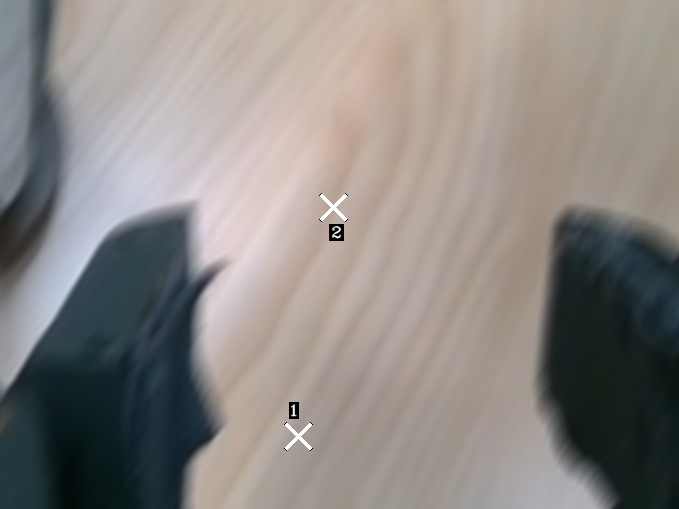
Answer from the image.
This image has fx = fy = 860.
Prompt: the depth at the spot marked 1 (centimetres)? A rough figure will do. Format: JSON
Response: {"estimate_cm": 23}

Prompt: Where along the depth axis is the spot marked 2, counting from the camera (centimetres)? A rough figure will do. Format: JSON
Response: {"estimate_cm": 27}

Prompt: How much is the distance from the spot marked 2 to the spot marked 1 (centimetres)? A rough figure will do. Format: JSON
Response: {"estimate_cm": 8}

